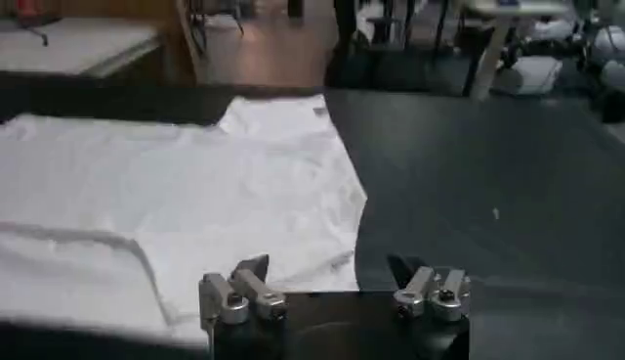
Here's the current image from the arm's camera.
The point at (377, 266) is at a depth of 0.341m.
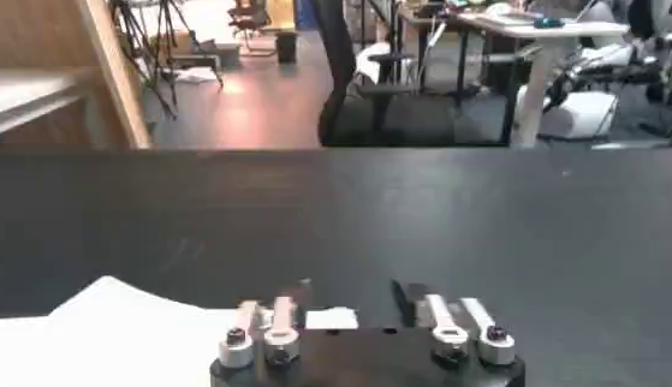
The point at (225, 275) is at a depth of 0.298m.
